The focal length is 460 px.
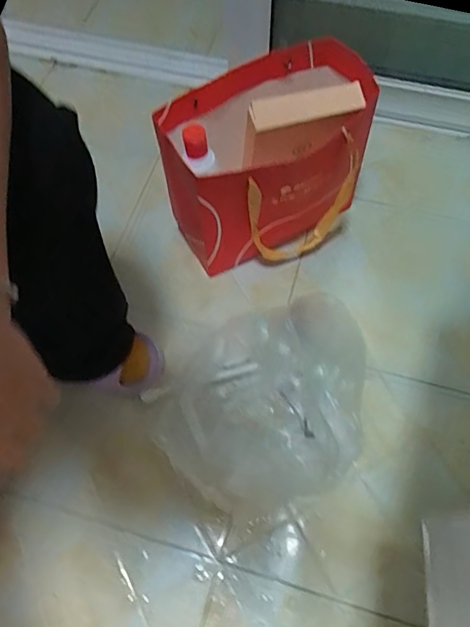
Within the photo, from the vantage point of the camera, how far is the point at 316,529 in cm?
58.3

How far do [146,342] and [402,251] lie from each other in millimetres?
457

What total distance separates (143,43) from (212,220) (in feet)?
2.051

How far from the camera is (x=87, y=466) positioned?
617 mm

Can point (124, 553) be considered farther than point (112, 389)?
No

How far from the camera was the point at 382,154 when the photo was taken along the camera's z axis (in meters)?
0.764

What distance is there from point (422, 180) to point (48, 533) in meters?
0.771

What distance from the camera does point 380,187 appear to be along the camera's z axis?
2.602 ft

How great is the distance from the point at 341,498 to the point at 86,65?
99.6 cm

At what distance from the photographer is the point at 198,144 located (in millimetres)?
553

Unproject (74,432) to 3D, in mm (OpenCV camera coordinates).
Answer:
(-219, 162, 630)

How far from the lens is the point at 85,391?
25.55 inches

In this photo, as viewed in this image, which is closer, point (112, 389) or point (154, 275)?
point (112, 389)

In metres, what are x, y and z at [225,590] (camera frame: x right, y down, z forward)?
(-0.012, 0.336, 0.560)

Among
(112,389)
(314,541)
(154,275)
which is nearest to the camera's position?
(314,541)

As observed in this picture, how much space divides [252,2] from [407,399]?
0.722 metres

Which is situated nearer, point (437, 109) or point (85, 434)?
point (85, 434)

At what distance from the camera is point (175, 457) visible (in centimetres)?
60.2

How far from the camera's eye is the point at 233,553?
0.573 m

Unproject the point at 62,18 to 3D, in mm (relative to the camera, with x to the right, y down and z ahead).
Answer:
(-398, -678, 1064)

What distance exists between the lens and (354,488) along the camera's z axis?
0.609m

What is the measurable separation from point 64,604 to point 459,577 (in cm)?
47.1

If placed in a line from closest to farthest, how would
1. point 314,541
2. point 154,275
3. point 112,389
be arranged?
point 314,541
point 112,389
point 154,275
